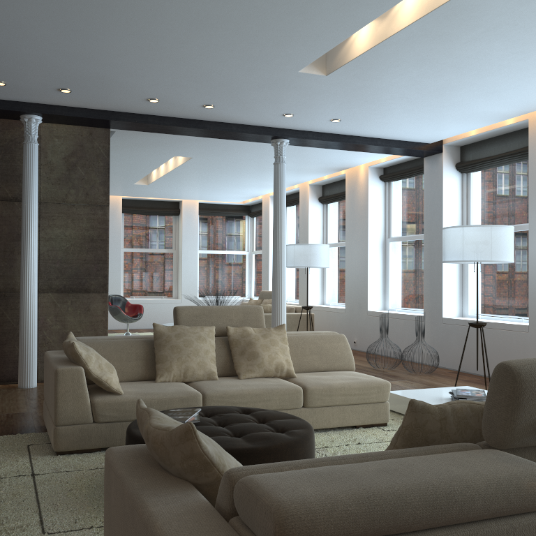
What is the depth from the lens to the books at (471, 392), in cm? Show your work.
Edges: (452, 391), (485, 390)
Physical size parallel to the image plane ≈ 26.7 cm
Size in the image = √((485 - 452)² + (391 - 390)²) = 33 px
Focal length ≈ 620 px
Distance from the camera = focal length × physical size / size in the image = 620 × 26.7 / 33 = 501.6 cm
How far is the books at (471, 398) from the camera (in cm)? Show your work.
Edges: (451, 398), (485, 398)
Physical size parallel to the image plane ≈ 27.6 cm
Size in the image = 485 - 451 = 34 px
Distance from the camera = focal length × physical size / size in the image = 620 × 27.6 / 34 = 503.3 cm
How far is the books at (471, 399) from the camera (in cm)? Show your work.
Edges: (453, 399), (485, 399)
Physical size parallel to the image plane ≈ 26.7 cm
Size in the image = 485 - 453 = 32 px
Distance from the camera = focal length × physical size / size in the image = 620 × 26.7 / 32 = 517.3 cm
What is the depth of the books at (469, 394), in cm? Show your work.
Edges: (450, 393), (485, 393)
Physical size parallel to the image plane ≈ 28.7 cm
Size in the image = 485 - 450 = 35 px
Distance from the camera = focal length × physical size / size in the image = 620 × 28.7 / 35 = 508.4 cm
